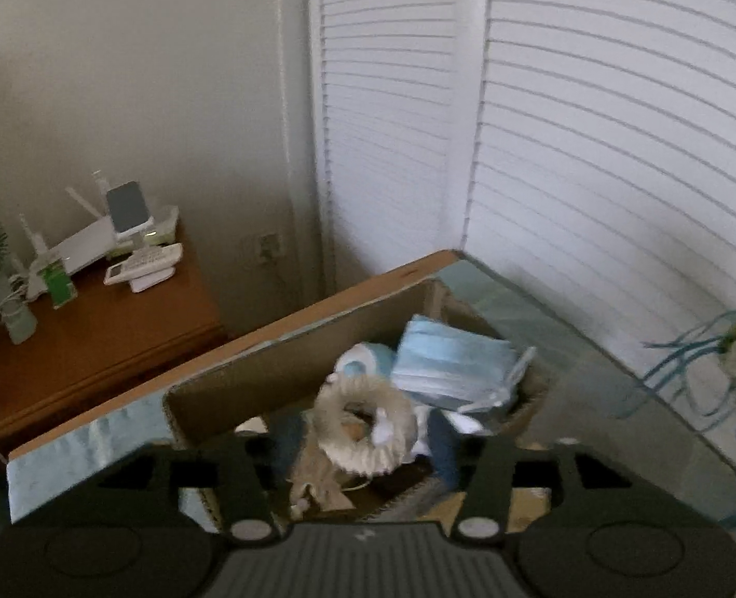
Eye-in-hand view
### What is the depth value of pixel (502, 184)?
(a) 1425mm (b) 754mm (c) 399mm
(c) 399mm

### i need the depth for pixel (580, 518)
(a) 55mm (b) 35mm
(a) 55mm

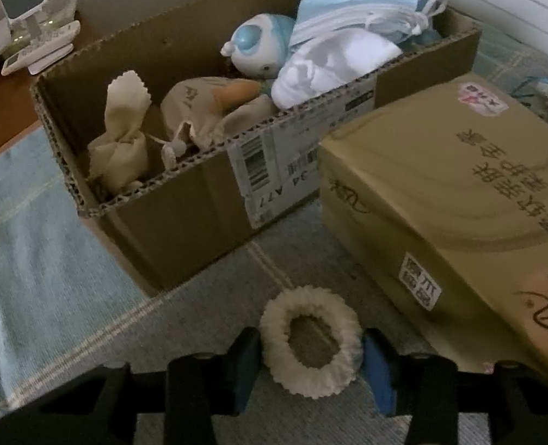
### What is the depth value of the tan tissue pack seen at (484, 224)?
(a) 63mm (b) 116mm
(b) 116mm

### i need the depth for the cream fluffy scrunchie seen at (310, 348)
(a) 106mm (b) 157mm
(b) 157mm

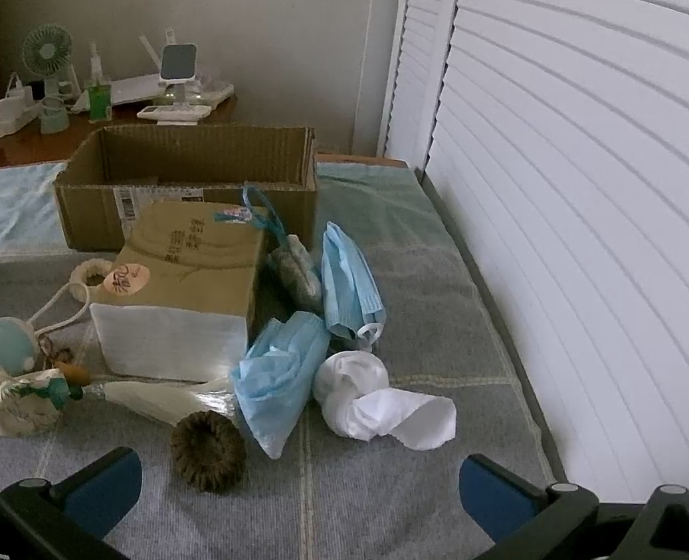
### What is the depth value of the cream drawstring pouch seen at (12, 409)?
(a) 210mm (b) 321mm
(a) 210mm

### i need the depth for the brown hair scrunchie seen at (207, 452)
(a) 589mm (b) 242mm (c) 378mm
(b) 242mm

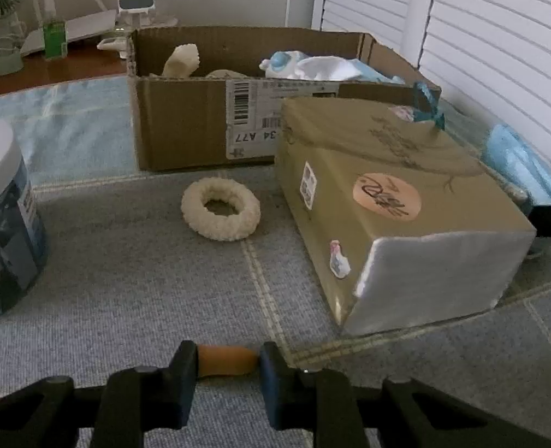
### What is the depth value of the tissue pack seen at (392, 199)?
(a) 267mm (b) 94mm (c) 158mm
(c) 158mm

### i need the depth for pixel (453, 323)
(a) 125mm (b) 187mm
(b) 187mm

